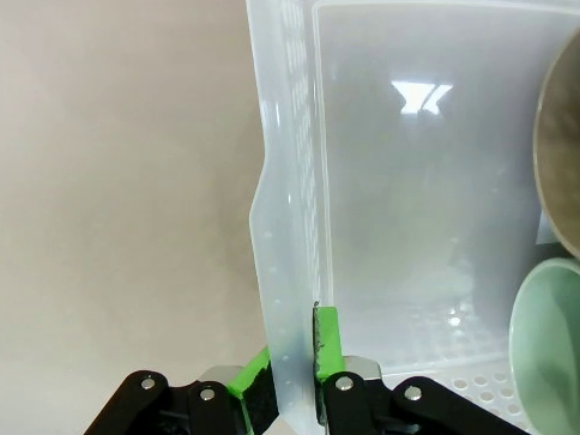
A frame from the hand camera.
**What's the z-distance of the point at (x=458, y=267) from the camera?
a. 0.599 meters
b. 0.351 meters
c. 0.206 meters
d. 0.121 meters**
c. 0.206 meters

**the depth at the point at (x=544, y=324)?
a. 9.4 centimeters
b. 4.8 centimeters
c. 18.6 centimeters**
c. 18.6 centimeters

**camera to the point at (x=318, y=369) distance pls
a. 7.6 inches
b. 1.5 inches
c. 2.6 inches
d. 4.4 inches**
d. 4.4 inches

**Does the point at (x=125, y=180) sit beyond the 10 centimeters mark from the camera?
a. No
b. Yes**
b. Yes

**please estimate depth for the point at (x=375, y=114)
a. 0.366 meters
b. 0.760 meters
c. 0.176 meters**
c. 0.176 meters

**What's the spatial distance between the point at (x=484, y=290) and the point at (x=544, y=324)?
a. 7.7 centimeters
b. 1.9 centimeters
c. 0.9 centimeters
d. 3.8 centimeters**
d. 3.8 centimeters

